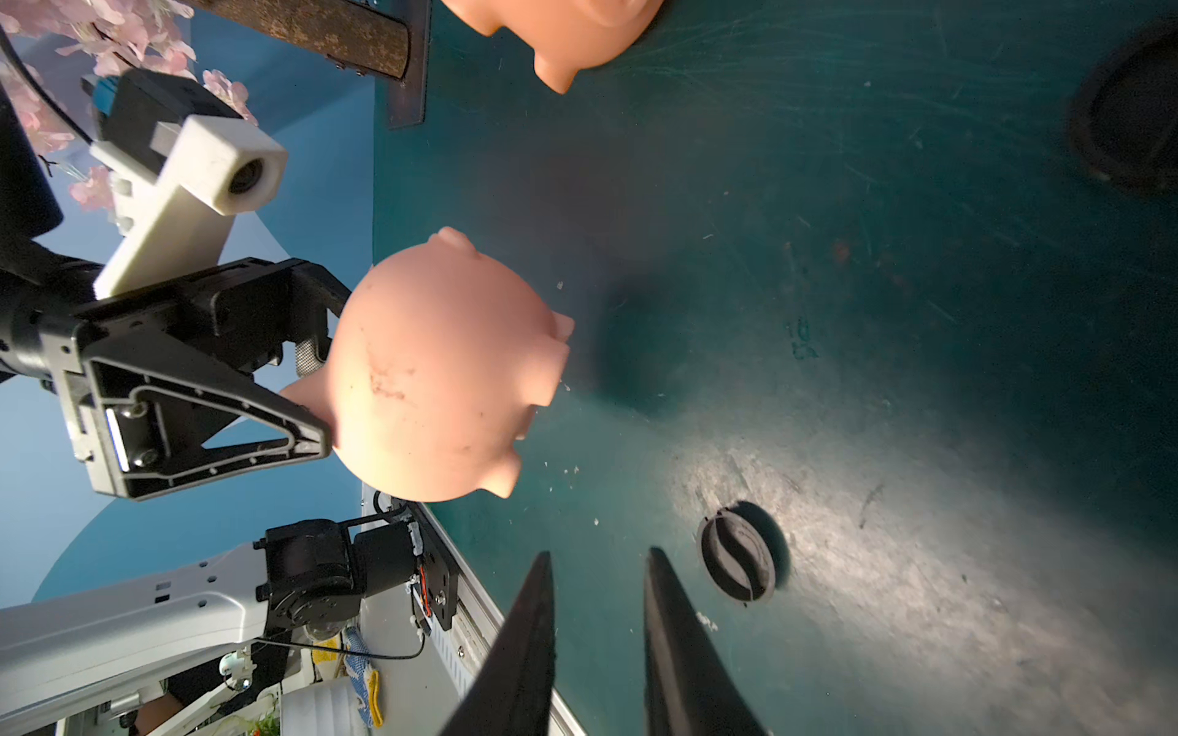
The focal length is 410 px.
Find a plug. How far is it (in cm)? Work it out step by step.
Location: (740, 552)
Edge pixels: (706, 569), (783, 534)
Size in the image = √((783 − 706)² + (569 − 534)²) = 85 px
Actual size ≈ 3.8 cm
Distance = focal length × actual size / size in the image = 410 × 3.8 / 85 = 18.3 cm
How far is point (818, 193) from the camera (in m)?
0.15
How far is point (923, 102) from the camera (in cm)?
12.9
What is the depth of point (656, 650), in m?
0.07
